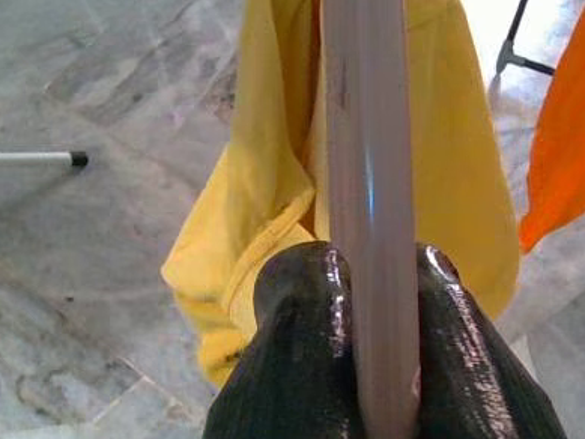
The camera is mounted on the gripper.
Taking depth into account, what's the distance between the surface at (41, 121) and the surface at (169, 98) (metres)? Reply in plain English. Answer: Looks like 0.241 m.
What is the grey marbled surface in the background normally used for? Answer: Walking on, as flooring
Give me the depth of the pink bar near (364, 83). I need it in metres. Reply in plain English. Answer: 0.068 m, roughly.
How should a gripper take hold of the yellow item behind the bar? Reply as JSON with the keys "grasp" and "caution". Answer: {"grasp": "pinch a loose fold or edge of the fabric", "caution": "pull gently and avoid catching the bar"}
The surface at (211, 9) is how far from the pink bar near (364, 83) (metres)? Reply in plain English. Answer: Best guess: 1.494 m.
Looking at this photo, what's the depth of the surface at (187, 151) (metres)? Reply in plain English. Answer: Depth: 1.161 m.
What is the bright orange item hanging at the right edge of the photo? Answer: A piece of fabric
